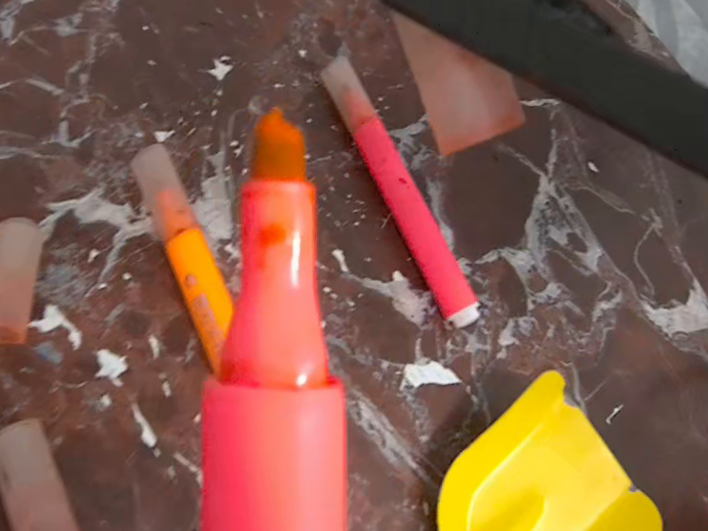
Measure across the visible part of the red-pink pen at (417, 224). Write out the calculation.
Physical size ~ 13.4 cm
Edges: (334, 61), (468, 324)
Size in pixels = sqrt((468 - 334)**2 + (324 - 61)**2) = 295 px
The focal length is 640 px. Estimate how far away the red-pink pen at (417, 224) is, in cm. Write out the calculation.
Distance from the camera = focal length * physical size / size in pixels = 640 * 13.4 / 295 = 29.1 cm
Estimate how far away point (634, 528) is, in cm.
25.0
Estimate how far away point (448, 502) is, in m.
0.235
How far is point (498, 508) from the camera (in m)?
0.243
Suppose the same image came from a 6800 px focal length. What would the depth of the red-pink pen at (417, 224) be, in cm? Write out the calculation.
Distance from the camera = focal length * physical size / size in pixels = 6800 * 13.4 / 295 = 308.9 cm
